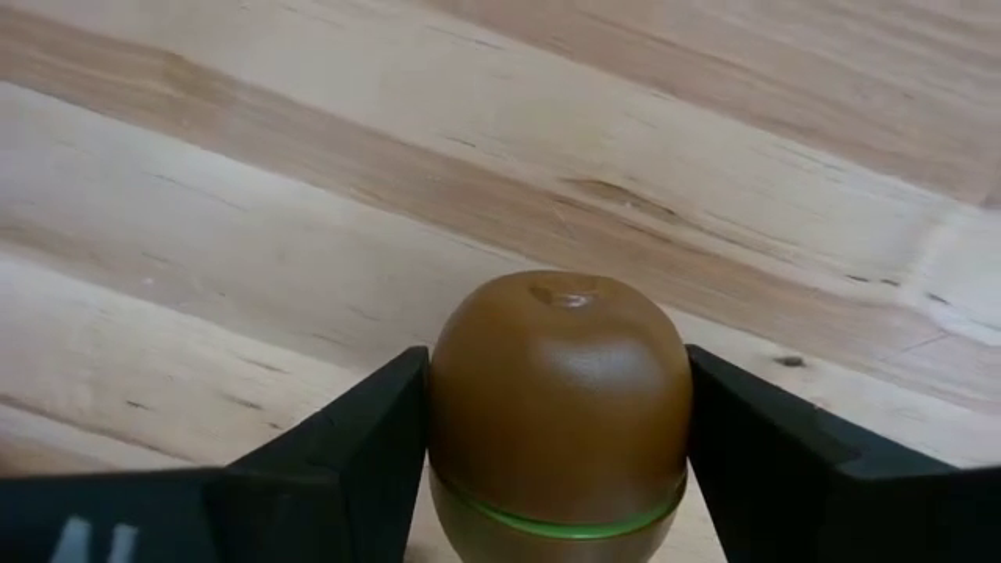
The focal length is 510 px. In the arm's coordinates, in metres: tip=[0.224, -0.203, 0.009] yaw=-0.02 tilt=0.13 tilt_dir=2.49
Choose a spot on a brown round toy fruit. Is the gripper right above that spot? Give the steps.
Brown round toy fruit: at (560, 377)
Going straight down, the gripper lands at: (559, 368)
Error right in the picture: about 0.000 m
Error up in the picture: about 0.012 m
Picture right, in the arm's axes = (cos(yaw), sin(yaw)) = (cos(-0.02), sin(-0.02)) = (1.000, -0.020)
Picture up, in the arm's axes = (-sin(yaw), cos(yaw)) = (0.020, 1.000)
Move = error right * picture right + error up * picture up = 0.000 * (1.000, -0.020) + 0.012 * (0.020, 1.000) = (0.000, 0.012) m
Goal = tip + move = (0.224, -0.203) + (0.000, 0.012) = (0.224, -0.191) m
Length of the move = sqrt(0.000^2 + 0.012^2) = 0.012 m
Lined up (within 0.02 m)? 0.012 < 0.02, so yes
